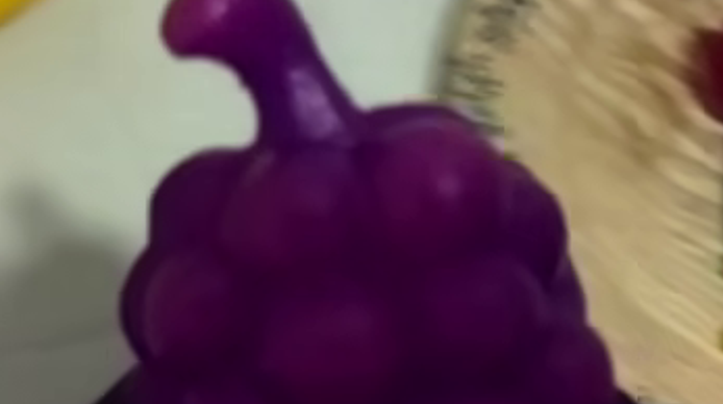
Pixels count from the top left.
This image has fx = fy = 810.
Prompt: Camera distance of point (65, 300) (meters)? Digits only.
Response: 0.315

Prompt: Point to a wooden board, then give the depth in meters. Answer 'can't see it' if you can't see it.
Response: (638, 159), 0.356 meters

